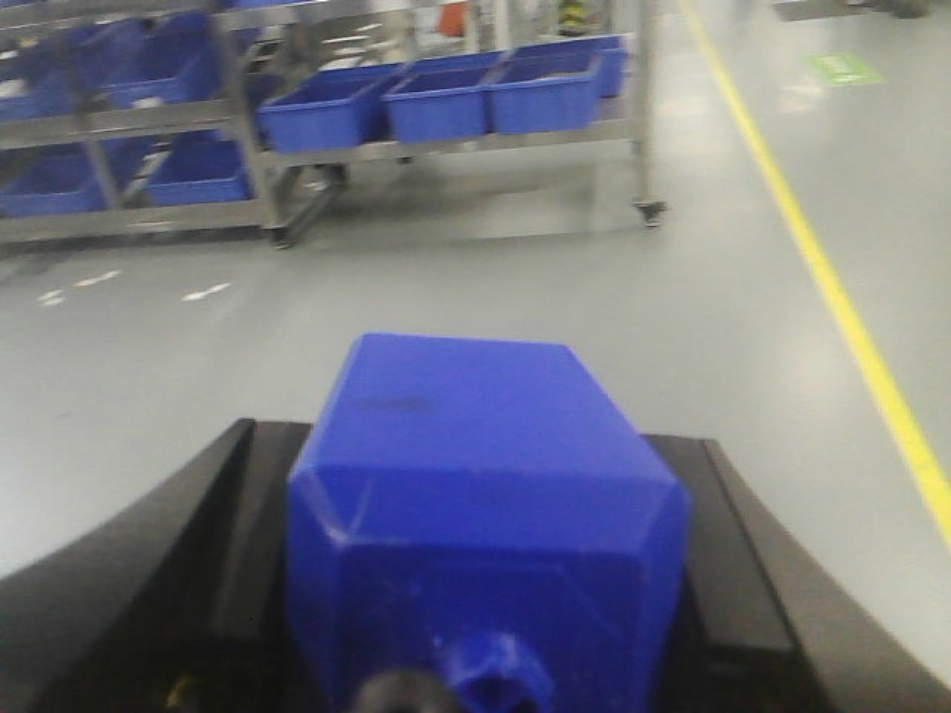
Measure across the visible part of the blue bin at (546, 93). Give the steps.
Real size ≈ 32.3 cm
Edge pixels: (489, 97), (596, 90)
Apparent size = sqrt((596 - 489)^2 + (97 - 90)^2) = 107 px
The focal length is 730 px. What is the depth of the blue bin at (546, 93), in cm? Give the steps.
Distance from the camera = focal length * real size / apparent size = 730 * 32.3 / 107 = 220.4 cm
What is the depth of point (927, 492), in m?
1.369
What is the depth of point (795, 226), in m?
2.372
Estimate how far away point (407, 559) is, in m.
0.074
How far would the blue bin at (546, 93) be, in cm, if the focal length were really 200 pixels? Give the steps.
Distance from the camera = focal length * real size / apparent size = 200 * 32.3 / 107 = 60.4 cm
